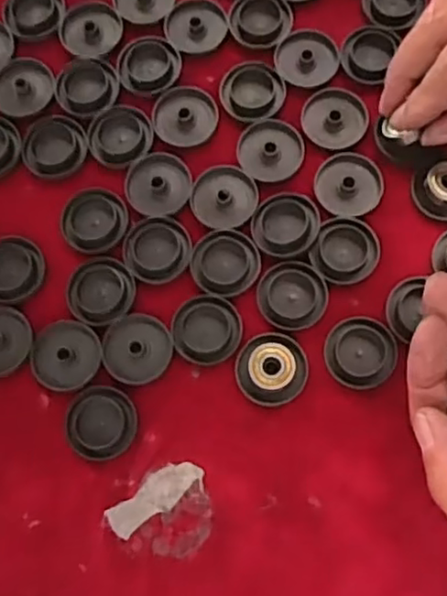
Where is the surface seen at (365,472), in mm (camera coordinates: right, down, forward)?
(66, 80, 293)

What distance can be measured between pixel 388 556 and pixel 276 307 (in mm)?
124

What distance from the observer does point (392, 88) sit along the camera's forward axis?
0.304m

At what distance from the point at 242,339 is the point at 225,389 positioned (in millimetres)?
25

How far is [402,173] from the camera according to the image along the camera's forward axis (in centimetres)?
32.0

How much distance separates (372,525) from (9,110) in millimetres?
276

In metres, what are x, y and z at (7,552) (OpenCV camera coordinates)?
(-0.098, 0.116, 0.296)

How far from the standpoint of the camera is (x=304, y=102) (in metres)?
0.335

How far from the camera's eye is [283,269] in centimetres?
31.1

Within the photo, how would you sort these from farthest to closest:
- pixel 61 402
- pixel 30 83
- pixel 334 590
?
pixel 30 83 > pixel 61 402 > pixel 334 590

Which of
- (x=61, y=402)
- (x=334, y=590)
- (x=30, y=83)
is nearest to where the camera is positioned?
(x=334, y=590)

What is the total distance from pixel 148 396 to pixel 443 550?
150 mm

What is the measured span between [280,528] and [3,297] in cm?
17.1

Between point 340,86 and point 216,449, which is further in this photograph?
point 340,86

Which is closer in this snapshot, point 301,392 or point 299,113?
point 301,392

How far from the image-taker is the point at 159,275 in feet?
1.035

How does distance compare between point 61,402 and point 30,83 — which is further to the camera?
point 30,83

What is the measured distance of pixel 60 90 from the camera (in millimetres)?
341

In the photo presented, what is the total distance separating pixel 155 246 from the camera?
32.0cm

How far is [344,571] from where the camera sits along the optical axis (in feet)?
0.924

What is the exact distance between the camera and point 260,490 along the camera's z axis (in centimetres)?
29.4

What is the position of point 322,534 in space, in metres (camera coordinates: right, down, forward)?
(0.045, 0.107, 0.287)

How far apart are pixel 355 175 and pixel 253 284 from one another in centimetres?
7.6
